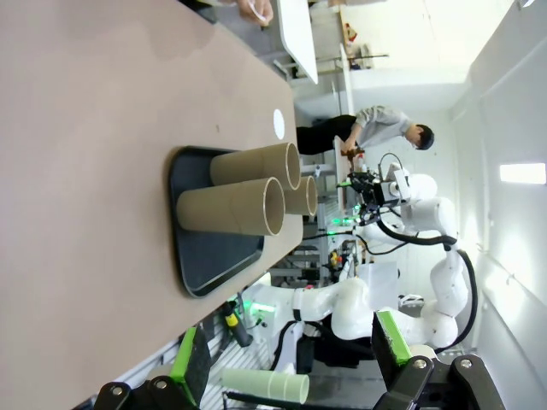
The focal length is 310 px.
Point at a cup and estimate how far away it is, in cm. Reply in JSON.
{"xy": [249, 207], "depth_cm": 42.1}
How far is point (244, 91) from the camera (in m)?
0.72
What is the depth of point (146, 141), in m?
0.42
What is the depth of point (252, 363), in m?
1.07
